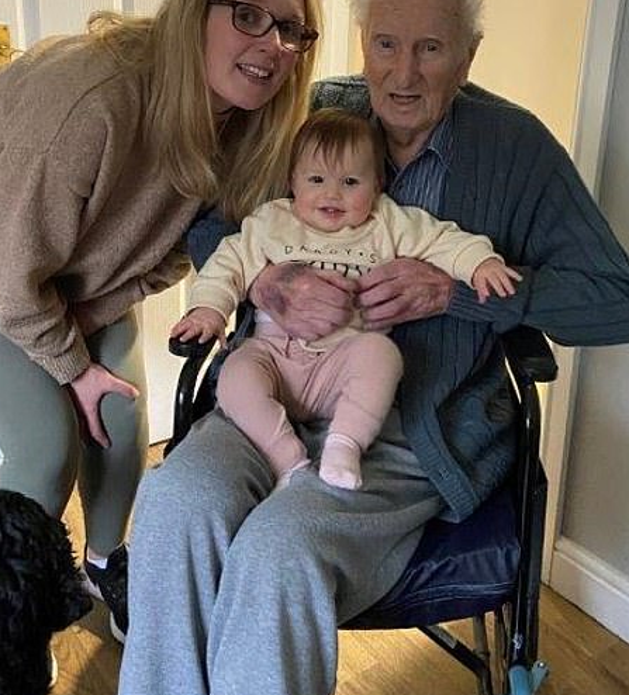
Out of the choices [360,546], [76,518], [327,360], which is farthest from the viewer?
[76,518]

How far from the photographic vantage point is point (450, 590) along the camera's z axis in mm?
1232

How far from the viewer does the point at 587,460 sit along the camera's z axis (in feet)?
6.09

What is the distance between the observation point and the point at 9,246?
4.37ft

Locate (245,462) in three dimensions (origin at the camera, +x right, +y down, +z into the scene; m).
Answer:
(-0.10, 0.16, 1.28)

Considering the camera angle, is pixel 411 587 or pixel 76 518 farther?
pixel 76 518

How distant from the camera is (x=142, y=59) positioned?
141 centimetres

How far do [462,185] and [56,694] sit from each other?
1.15 m

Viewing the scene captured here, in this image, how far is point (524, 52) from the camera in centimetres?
312

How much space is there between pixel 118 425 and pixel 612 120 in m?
1.06

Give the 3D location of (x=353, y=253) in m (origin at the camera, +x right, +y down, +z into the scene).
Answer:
(0.06, -0.15, 1.45)

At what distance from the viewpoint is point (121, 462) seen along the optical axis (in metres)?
1.74

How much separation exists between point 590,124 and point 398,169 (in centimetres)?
41

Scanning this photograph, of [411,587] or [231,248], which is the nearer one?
[411,587]

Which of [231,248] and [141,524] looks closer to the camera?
[141,524]

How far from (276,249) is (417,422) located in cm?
36

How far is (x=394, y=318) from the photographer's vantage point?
1394 mm

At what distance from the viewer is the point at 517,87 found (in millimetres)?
3155

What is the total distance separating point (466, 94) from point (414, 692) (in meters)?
1.08

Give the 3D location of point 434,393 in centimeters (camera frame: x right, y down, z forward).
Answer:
(18, 7, 137)

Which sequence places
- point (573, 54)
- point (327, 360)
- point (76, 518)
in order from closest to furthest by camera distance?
point (327, 360), point (76, 518), point (573, 54)

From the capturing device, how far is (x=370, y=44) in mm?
1462

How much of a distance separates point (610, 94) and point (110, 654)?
1.40m
